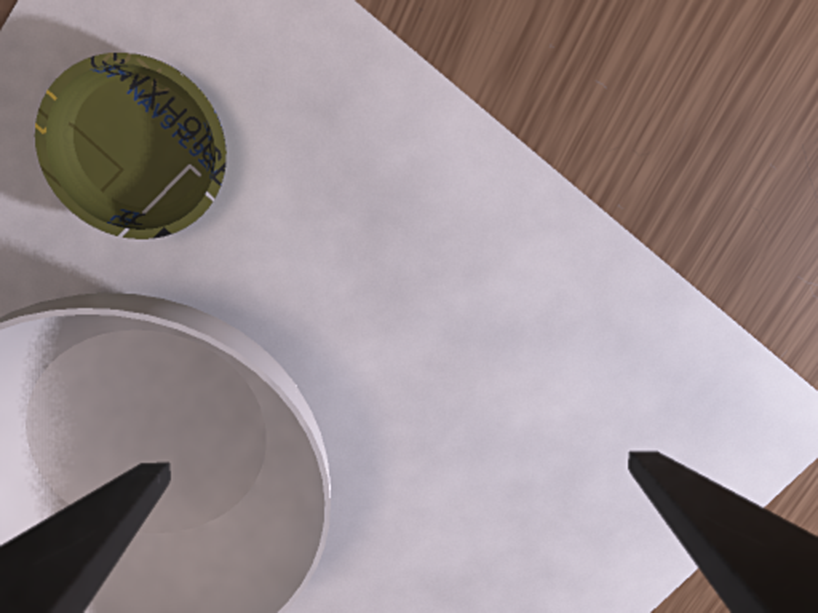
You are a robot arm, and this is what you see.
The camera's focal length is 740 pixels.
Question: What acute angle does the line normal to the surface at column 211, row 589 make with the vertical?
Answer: about 59°

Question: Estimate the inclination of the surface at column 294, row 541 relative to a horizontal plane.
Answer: about 68°

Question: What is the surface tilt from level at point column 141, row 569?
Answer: about 46°

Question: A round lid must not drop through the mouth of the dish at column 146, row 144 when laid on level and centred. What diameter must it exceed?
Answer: about 6.2 centimeters

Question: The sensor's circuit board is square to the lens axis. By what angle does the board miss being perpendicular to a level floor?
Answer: about 68°

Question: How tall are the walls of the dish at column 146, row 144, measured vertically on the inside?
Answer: about 1.3 centimeters

